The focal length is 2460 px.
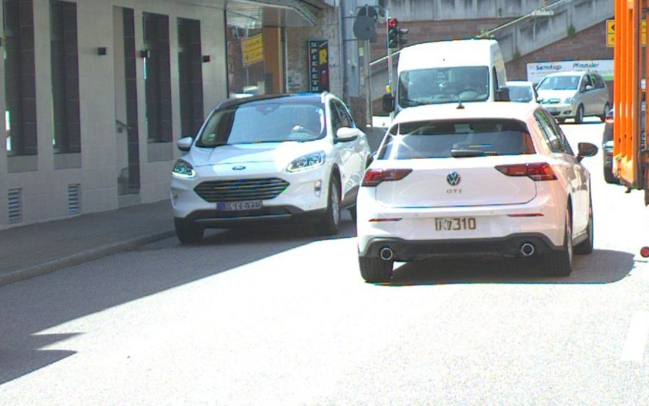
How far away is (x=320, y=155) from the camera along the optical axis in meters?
27.8

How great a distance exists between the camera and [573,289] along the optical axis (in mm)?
19107

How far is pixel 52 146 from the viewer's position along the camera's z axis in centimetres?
3105

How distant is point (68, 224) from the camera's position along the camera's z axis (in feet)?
98.9

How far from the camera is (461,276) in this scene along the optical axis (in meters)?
20.6

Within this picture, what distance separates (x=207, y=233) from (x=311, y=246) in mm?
2412

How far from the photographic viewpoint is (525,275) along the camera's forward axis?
20.3 meters

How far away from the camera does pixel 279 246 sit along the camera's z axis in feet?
87.0

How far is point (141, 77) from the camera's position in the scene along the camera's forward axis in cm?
3555

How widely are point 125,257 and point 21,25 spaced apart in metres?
4.50

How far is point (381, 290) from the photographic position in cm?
1954

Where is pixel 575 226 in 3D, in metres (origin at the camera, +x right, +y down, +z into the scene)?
(1.97, 0.19, 19.35)

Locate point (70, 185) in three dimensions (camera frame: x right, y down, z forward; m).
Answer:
(-3.23, -0.22, 31.42)

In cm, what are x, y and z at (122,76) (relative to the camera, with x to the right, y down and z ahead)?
(-276, -172, 3381)

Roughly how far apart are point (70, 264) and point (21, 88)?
5.36 metres
